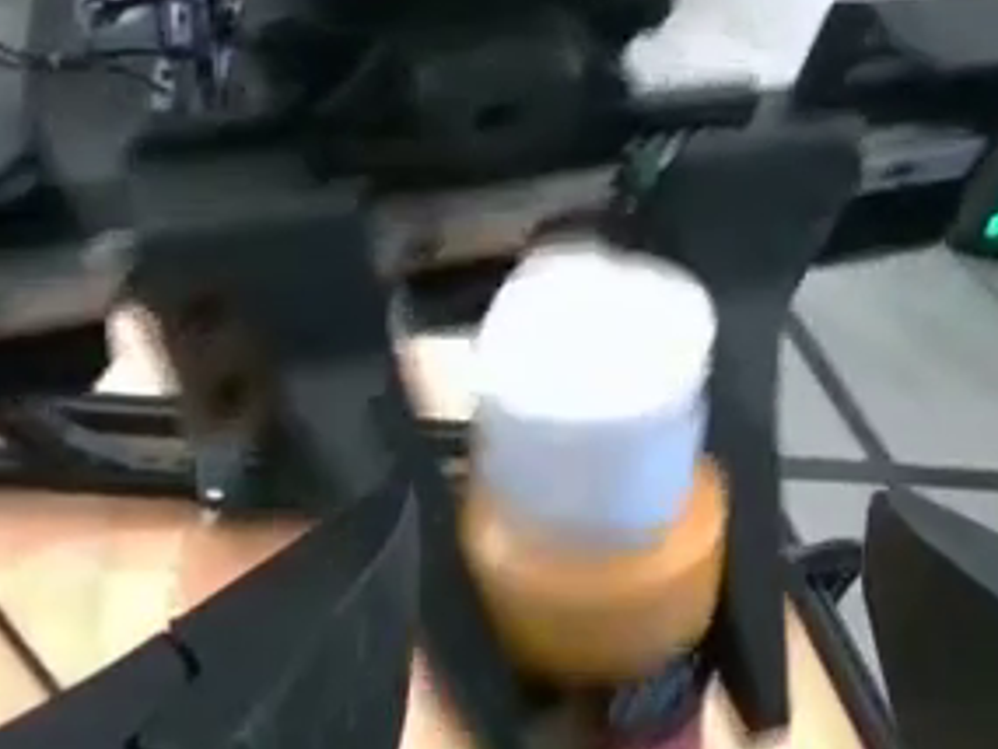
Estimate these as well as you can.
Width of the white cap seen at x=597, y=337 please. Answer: 2.4 cm
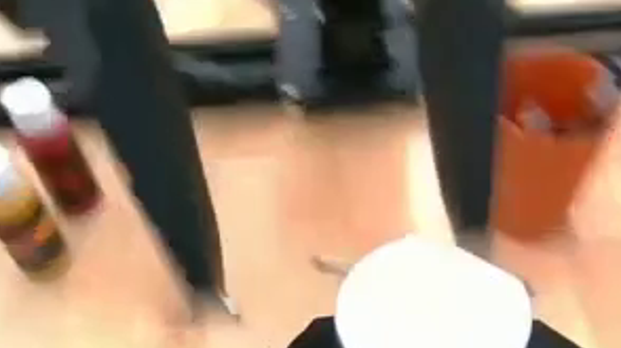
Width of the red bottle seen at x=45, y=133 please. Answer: 3.2 cm
